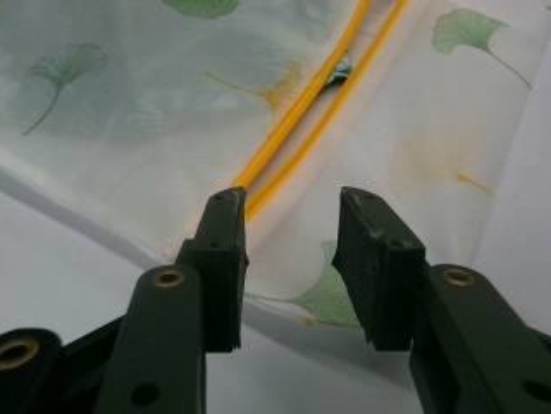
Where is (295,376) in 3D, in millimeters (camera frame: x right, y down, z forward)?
(6, 53, 117)

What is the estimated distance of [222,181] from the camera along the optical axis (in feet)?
0.543

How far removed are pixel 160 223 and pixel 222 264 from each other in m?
0.088

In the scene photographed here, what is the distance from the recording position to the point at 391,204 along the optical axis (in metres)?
0.151

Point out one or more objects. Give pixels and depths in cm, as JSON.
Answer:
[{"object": "zipper", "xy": [312, 95], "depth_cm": 18.9}, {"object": "small slider", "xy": [341, 69], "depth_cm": 19.9}]

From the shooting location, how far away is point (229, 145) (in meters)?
0.179

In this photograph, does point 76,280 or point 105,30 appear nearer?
point 76,280

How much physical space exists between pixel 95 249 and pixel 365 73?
15.7cm

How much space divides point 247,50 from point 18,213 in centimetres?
14.6

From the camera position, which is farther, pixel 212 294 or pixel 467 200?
pixel 467 200

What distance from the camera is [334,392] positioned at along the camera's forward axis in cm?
11.5

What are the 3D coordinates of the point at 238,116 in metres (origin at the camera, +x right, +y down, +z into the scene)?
(-0.019, -0.046, 0.189)

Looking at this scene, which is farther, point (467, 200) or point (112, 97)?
point (112, 97)

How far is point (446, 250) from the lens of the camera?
0.448 ft

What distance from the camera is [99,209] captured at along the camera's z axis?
166mm

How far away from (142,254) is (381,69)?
0.150 m

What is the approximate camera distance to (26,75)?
8.27 inches

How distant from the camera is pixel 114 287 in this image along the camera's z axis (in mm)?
143
